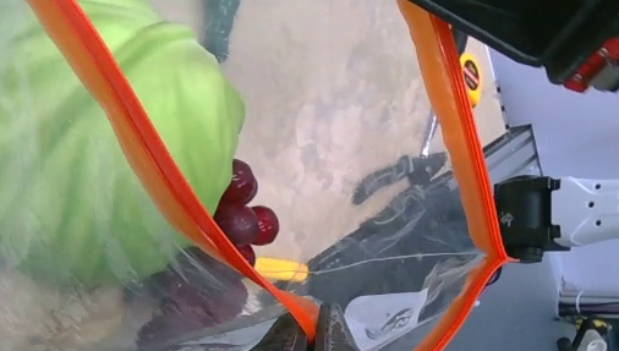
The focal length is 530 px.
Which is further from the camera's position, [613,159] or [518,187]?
[613,159]

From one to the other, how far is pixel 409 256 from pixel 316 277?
13.1 centimetres

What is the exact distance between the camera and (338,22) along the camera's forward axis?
0.55 metres

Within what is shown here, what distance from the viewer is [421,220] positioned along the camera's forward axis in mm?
588

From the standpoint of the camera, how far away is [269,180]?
46.4 centimetres

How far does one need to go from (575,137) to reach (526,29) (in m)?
0.72

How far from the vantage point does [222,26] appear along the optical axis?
44.4 cm

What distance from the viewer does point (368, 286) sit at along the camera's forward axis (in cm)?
51.9

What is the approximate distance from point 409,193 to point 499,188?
0.10 m

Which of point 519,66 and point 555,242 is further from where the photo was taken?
point 519,66

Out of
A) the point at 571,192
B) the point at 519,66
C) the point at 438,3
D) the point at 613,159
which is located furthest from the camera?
the point at 519,66

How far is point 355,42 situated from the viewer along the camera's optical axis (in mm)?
566

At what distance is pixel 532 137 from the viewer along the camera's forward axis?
831mm

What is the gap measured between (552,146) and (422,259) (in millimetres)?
377

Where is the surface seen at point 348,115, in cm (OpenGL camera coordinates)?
(4.0, 6.0, -54.4)

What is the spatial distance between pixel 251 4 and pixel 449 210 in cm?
32.2

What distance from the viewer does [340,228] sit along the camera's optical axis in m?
0.52

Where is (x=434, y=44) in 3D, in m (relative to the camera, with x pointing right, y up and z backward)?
(0.041, 0.042, -0.172)

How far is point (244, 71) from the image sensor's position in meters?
0.46

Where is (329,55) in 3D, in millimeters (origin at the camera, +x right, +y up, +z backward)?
(21, 118, -535)

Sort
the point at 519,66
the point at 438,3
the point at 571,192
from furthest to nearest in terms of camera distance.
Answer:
the point at 519,66 → the point at 571,192 → the point at 438,3

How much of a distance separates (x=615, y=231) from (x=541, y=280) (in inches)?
13.92

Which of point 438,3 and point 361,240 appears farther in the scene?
point 361,240
